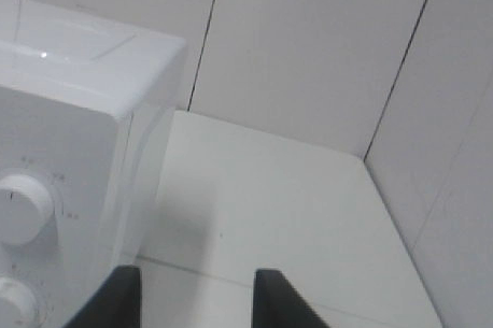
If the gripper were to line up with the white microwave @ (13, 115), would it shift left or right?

left

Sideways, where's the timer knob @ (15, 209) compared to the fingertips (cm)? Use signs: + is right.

-10

